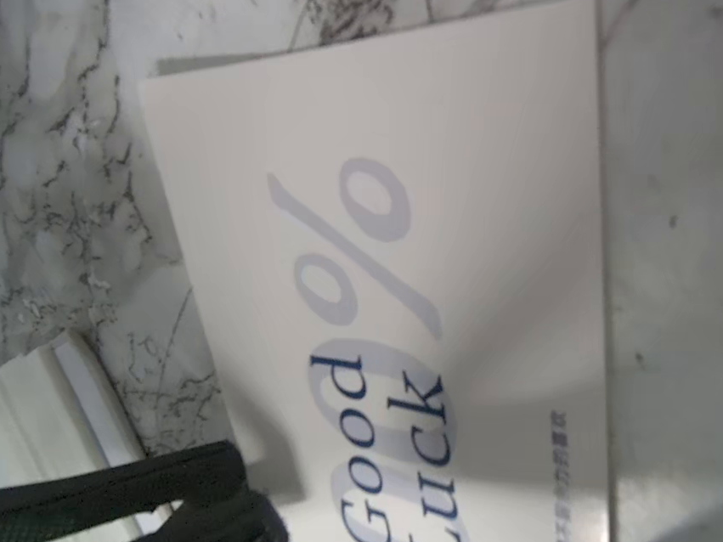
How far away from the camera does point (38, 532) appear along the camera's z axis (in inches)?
4.83

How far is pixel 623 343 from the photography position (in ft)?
0.232

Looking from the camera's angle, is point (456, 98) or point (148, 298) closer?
point (456, 98)

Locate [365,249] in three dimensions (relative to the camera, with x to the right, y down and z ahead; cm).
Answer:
(0.1, -0.3, 9.7)

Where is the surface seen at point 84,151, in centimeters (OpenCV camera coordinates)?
(-6.1, -2.5, 14.7)

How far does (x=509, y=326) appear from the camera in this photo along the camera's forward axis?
82 millimetres

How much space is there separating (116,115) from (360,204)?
67 mm

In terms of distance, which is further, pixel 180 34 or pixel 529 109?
pixel 180 34

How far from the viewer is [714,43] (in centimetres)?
5.6

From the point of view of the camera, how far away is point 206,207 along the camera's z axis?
0.402 feet

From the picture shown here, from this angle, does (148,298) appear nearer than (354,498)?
No

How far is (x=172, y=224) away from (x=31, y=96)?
53 millimetres

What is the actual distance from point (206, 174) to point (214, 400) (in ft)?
0.166

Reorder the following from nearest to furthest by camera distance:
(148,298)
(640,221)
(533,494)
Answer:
(640,221) < (533,494) < (148,298)

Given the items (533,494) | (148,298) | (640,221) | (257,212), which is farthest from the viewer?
(148,298)

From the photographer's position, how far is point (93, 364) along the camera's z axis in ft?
0.585

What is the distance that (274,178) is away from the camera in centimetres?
10.7

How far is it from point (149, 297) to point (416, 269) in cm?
8.0

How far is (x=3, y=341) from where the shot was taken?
21.7 centimetres

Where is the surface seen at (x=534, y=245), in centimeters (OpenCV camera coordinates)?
(2.4, -0.3, 7.6)

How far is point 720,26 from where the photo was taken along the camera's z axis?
0.055m
